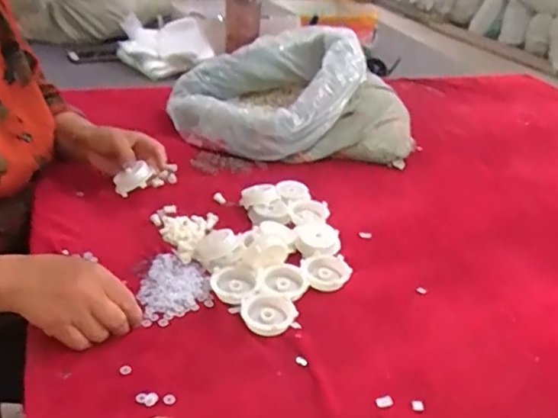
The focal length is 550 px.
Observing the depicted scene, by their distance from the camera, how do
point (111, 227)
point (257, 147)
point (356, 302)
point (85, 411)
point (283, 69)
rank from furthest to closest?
point (283, 69) → point (257, 147) → point (111, 227) → point (356, 302) → point (85, 411)

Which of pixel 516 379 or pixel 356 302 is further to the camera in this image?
pixel 356 302

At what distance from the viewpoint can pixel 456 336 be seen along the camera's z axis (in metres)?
0.609

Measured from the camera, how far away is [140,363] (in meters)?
0.533

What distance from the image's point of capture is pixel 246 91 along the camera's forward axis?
106.0 centimetres

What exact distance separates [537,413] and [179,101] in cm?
73.8

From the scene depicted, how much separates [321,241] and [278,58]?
50.6cm

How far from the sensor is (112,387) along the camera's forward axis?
51.5 cm

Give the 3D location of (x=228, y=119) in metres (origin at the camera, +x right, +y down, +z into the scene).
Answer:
(-0.082, -0.146, 0.894)

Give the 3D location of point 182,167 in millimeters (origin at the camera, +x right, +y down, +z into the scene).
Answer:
(-157, -68, 894)

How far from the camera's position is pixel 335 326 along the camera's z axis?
0.594m

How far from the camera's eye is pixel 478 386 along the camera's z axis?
54.9cm

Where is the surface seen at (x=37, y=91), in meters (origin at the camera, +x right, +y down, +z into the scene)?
(-0.363, -0.176, 0.826)

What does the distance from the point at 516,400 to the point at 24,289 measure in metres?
0.487

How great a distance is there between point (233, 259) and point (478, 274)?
1.035 ft

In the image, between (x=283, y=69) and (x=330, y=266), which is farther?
(x=283, y=69)

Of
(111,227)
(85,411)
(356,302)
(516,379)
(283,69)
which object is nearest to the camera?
(85,411)

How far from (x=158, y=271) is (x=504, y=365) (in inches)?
15.67

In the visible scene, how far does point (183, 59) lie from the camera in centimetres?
128.8

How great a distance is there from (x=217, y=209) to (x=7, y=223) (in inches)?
10.95

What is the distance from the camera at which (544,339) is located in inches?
24.30

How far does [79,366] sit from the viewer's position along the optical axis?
0.526m
